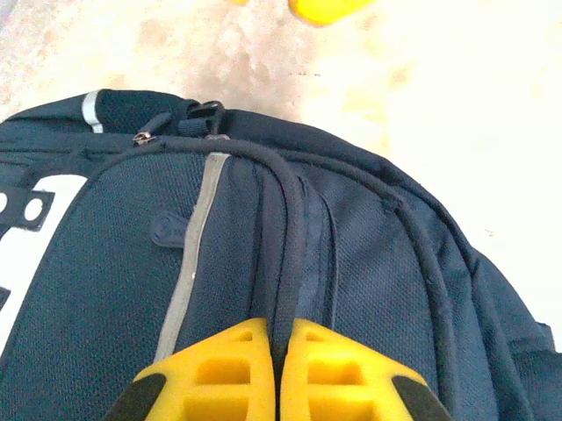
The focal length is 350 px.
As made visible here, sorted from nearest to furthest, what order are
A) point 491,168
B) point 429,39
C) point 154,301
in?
point 154,301 → point 491,168 → point 429,39

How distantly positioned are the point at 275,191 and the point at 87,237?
9.5cm

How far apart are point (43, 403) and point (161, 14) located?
0.403 metres

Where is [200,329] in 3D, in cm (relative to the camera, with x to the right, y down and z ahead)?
(-2.4, 3.7, 10.9)

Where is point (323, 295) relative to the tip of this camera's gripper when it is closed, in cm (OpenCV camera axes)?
(1.4, -0.9, 1.4)

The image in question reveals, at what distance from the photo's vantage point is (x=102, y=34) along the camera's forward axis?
0.415 meters

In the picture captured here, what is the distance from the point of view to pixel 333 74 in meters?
0.280

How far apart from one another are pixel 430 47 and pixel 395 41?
0.092ft

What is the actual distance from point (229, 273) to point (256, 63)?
0.252 metres

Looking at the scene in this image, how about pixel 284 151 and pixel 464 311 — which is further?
pixel 284 151

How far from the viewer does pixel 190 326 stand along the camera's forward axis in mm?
111

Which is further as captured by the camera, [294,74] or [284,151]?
[294,74]

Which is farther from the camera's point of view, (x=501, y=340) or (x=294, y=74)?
(x=294, y=74)

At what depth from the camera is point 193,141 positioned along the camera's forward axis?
15.4 cm

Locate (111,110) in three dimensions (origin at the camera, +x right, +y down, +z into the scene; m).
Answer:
(-0.118, -0.074, 0.249)

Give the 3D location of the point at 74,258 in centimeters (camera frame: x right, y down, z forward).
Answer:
(-8.9, 2.0, 15.1)

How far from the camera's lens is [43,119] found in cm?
26.1

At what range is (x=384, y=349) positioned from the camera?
0.325ft

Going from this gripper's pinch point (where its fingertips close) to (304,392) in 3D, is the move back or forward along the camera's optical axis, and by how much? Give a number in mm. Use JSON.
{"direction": "back", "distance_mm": 35}

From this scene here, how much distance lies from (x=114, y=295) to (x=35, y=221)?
0.099 meters

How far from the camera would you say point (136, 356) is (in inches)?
4.75

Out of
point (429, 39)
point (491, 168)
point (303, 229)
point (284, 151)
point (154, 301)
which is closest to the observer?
point (303, 229)

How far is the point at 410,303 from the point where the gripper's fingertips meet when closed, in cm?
4.4

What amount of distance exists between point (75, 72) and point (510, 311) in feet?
1.527

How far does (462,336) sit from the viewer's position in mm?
109

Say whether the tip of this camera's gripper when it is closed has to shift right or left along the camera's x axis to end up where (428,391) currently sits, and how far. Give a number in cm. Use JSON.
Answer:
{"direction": "right", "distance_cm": 2.6}

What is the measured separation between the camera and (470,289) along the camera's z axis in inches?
4.72
